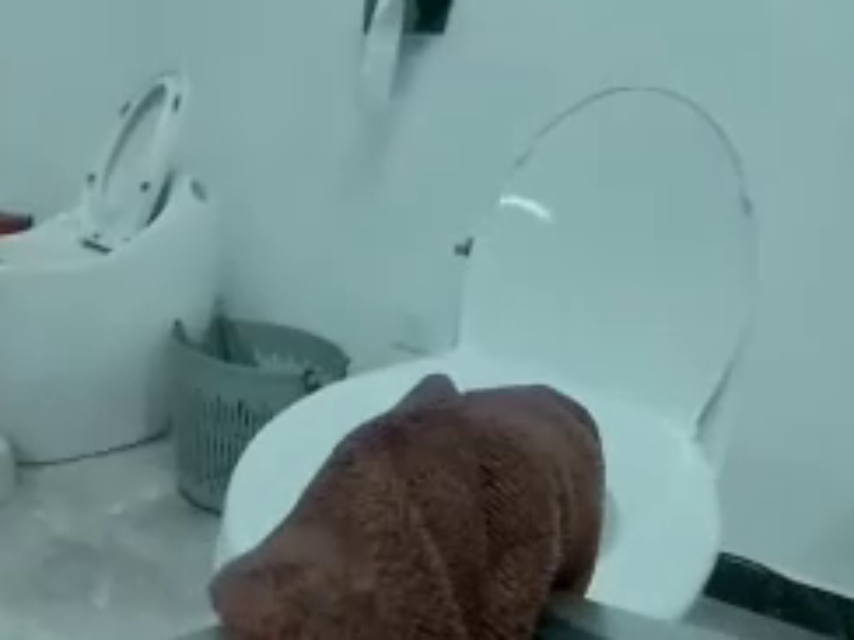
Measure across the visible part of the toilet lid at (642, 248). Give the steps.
Actual size ≈ 34.9 cm
Endpoints: (498, 196), (755, 289)
Apparent size = √((755 − 498)² + (289 − 196)²) = 273 px
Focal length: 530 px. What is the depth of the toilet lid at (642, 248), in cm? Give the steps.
Depth = focal length × actual size ÷ apparent size = 530 × 34.9 ÷ 273 = 67.8 cm
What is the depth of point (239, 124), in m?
1.349
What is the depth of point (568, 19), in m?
0.956
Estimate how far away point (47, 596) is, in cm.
61.5
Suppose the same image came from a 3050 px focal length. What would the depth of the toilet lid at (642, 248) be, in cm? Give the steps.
Depth = focal length × actual size ÷ apparent size = 3050 × 34.9 ÷ 273 = 389.9 cm
